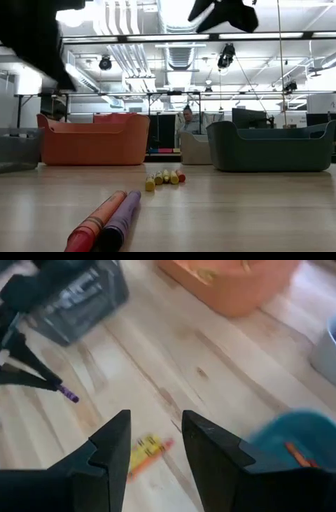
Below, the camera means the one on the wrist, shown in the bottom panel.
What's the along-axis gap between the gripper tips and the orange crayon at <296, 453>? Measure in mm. 138
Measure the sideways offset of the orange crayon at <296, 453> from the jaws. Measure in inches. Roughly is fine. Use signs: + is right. 7
